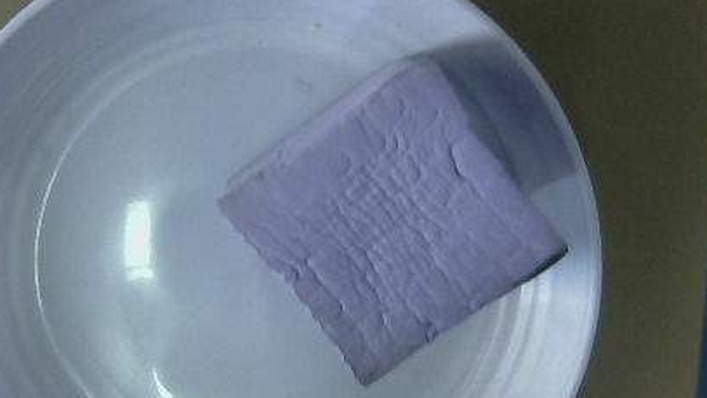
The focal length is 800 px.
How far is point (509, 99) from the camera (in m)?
0.225
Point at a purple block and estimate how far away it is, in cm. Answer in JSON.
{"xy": [391, 221], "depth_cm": 18.8}
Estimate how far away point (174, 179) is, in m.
0.244
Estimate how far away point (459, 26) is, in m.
0.221
